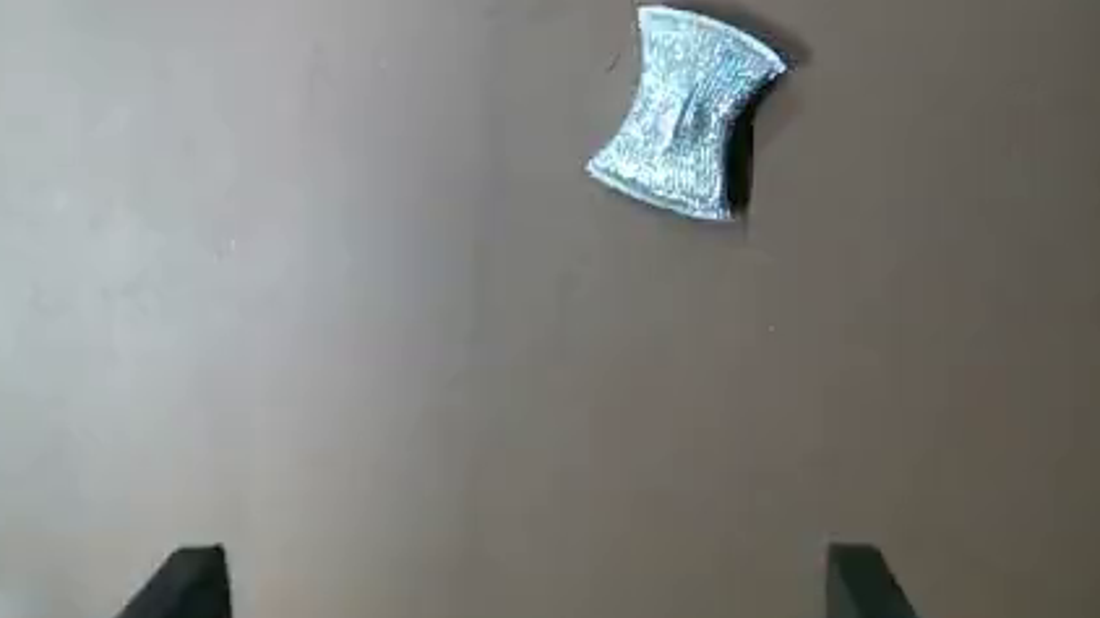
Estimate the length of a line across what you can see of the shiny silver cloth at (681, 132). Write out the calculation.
Physical span ≈ 11.8 cm
Endpoints: (658, 203), (718, 23)
Span in the image = sqrt((718 - 658)^2 + (203 - 23)^2) = 190 px
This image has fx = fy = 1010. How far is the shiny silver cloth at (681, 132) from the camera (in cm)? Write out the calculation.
Distance from the camera = focal length * physical span / span in the image = 1010 * 11.8 / 190 = 62.7 cm
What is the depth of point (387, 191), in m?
0.665
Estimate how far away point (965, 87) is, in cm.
61.6
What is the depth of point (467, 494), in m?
0.692
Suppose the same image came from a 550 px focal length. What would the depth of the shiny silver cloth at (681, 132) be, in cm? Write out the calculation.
Distance from the camera = focal length * physical span / span in the image = 550 * 11.8 / 190 = 34.2 cm
